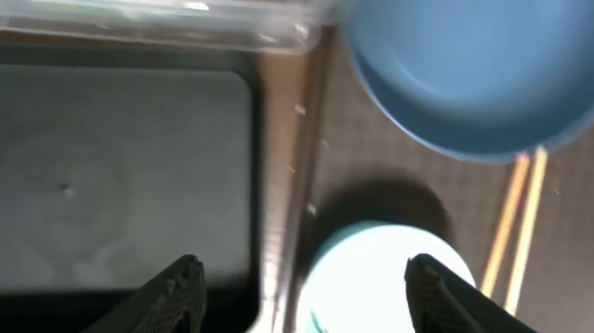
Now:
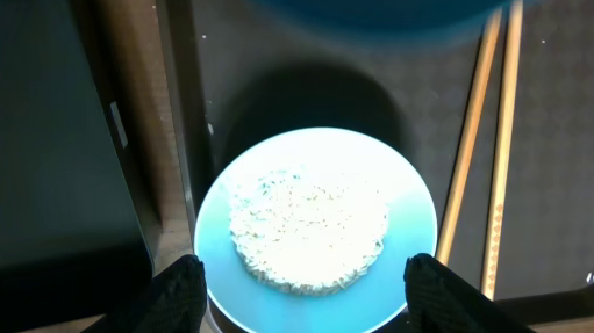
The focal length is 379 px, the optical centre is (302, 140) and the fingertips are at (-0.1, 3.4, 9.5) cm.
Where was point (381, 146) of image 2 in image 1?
[434, 239]
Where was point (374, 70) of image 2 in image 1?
[437, 188]
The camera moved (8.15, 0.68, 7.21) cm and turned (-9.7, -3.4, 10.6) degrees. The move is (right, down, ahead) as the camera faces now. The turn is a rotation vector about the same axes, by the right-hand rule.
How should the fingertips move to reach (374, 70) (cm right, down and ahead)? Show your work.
Same point in image 1: (437, 188)
Lens distortion: small
With the camera's turn undone = (437, 188) rotated by (9.7, 3.4, -10.6) degrees = (463, 96)
Disparity in x = 463 − 374 = 89 px
Pixels from centre = 463 − 302 = 161 px
Depth = (focal length × move right − pixels from centre × move ahead) / disparity = (379 × 8.15 − 161 × 7.21) / 89 = (3088.85 − 1160.81) / 89 = 1928.04 / 89 = 21.7 cm
Right of the camera = (x − centre x) × depth / focal length = (374 − 302) × 21.7 / 379 = 4.1 cm
Down from the camera = (y − centre y) × depth / focal length = (70 − 140) × 21.7 / 379 = -4.0 cm
From the fingertips = (right, down, depth) − fingertips = (4.1, -4.0, 21.7) − (-0.1, 3.4, 9.5) = (4.2, -7.4, 12.2) cm
Would the fingertips close on that exact spot? no
